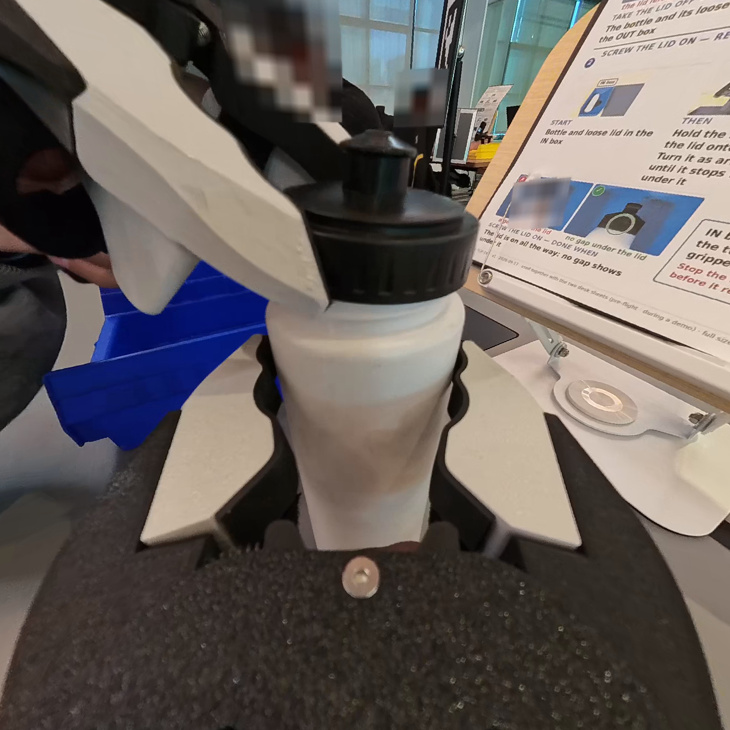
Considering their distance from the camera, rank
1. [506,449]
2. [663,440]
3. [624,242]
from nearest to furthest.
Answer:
1. [506,449]
2. [624,242]
3. [663,440]

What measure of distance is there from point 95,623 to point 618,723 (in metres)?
0.072

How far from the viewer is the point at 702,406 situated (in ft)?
1.028

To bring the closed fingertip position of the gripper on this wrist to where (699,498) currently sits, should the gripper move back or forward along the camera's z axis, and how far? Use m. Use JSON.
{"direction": "forward", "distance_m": 0.094}

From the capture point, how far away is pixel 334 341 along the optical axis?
0.283 ft

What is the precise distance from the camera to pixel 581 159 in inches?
9.13

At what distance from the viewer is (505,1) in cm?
453.9

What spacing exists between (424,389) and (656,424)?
33.0 cm

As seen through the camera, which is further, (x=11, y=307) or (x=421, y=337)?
(x=11, y=307)

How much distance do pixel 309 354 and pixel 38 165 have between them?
0.249ft

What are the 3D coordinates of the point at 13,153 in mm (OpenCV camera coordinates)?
(-75, -45, 66)

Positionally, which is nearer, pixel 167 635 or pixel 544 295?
pixel 167 635

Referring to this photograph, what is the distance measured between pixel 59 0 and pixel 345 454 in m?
0.130

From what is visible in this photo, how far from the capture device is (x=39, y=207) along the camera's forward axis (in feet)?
0.253

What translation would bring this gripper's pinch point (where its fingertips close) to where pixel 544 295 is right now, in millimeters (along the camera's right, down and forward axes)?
(129, -39, 77)

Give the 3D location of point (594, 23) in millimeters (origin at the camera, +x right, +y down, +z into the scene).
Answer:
(178, -266, 238)

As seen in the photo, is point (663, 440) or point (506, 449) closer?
point (506, 449)

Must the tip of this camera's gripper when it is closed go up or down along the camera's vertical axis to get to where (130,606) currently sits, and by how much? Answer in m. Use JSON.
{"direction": "down", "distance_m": 0.049}

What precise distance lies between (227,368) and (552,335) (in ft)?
1.146

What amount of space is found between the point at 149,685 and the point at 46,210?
0.343ft

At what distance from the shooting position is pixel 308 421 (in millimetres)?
110

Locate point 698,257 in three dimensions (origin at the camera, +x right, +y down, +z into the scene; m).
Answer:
(0.195, -0.063, 0.179)

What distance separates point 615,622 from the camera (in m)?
0.048

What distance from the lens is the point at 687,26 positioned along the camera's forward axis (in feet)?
0.644

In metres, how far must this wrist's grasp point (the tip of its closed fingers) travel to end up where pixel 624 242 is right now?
0.198

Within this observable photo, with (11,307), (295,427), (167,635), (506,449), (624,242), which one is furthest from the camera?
(624,242)

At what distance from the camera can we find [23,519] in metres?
0.231
